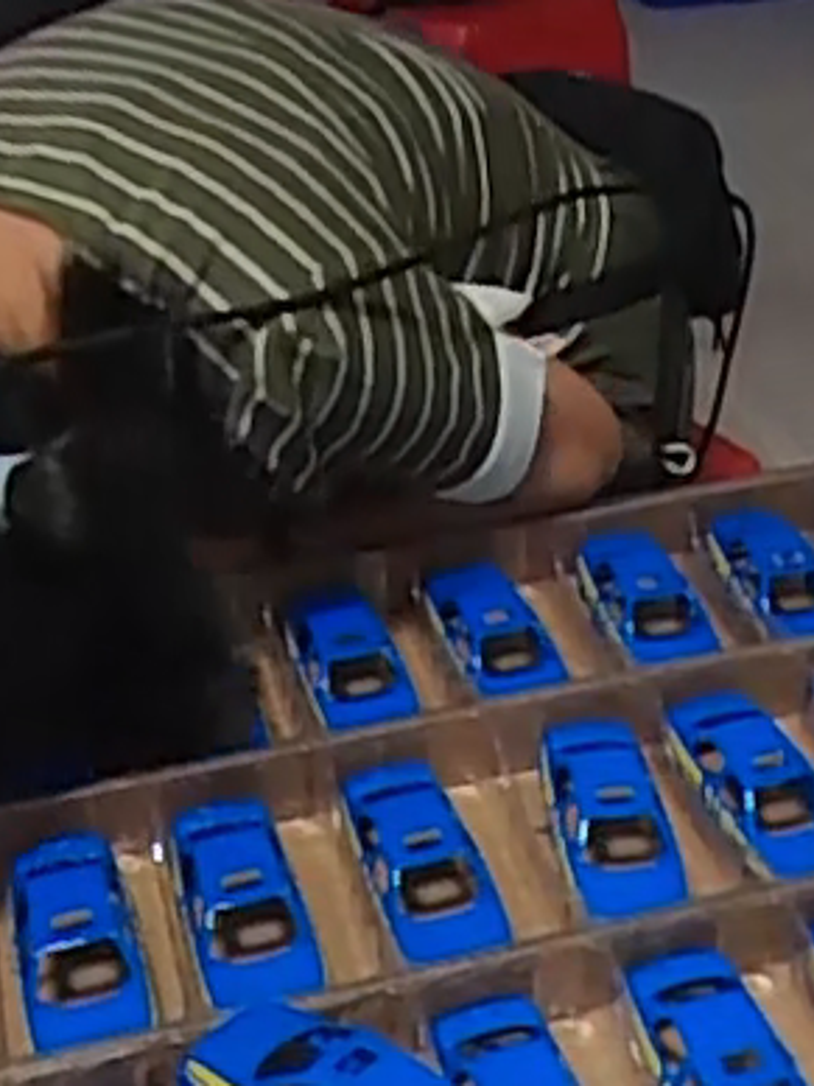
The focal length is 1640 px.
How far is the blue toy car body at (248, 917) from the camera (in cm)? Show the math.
Edges: (213, 802), (271, 1000)
True span ≈ 8.7 cm
Apparent span = sqrt((271 - 213)^2 + (1000 - 802)^2) = 206 px
Depth = focal length * true span / apparent span = 1640 * 8.7 / 206 = 69.3 cm
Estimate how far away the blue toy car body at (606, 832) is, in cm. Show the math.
Edges: (577, 721), (637, 914)
True span ≈ 9.0 cm
Apparent span = sqrt((637 - 577)^2 + (914 - 721)^2) = 202 px
Depth = focal length * true span / apparent span = 1640 * 9.0 / 202 = 73.1 cm
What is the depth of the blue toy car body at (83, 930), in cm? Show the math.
Edges: (53, 840), (97, 1042)
True span ≈ 8.5 cm
Apparent span = sqrt((97 - 53)^2 + (1042 - 840)^2) = 207 px
Depth = focal length * true span / apparent span = 1640 * 8.5 / 207 = 67.3 cm
